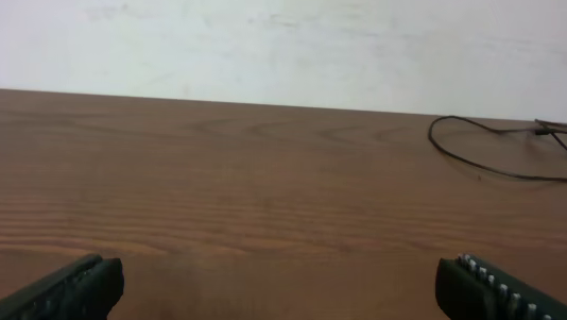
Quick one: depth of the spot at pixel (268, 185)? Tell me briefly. The camera is 41.6 centimetres from the spot at pixel (268, 185).
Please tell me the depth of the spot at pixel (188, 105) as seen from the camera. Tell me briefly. Maybe 57.9 centimetres.
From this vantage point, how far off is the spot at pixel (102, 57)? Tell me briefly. 54.4 centimetres or so.
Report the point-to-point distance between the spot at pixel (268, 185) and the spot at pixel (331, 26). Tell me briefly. Around 30.7 centimetres.
